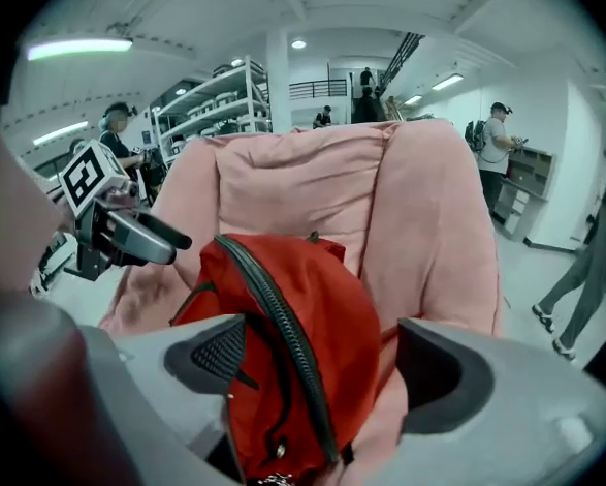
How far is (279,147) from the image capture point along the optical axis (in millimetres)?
273

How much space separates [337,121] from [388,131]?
14.237 feet

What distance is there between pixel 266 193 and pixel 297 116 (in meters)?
4.66

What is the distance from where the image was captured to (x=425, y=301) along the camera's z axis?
13.7 centimetres

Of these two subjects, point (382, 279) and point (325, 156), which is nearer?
point (382, 279)

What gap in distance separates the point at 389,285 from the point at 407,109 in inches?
247.75

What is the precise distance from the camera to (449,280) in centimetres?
11.9

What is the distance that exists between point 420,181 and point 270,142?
279 mm

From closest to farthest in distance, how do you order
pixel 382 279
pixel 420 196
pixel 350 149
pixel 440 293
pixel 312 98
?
pixel 440 293, pixel 420 196, pixel 382 279, pixel 350 149, pixel 312 98

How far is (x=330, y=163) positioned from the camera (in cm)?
24.9

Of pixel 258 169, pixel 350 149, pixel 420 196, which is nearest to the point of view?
pixel 420 196

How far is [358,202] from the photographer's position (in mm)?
259

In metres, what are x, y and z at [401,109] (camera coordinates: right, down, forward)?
(2.999, -4.271, 3.461)

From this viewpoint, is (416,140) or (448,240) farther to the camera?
(416,140)

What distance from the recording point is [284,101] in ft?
5.96

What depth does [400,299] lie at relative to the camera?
0.551 ft

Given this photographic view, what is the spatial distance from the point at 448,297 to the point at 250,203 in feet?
1.16

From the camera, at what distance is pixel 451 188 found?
0.14m

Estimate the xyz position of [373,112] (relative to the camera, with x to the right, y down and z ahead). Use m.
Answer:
(1.815, -3.541, 3.223)

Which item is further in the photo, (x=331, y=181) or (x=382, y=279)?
(x=331, y=181)

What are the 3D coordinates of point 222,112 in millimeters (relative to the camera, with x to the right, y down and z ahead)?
(-1136, -1776, 1666)

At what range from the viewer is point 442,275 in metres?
0.13

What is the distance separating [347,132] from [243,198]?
0.787ft
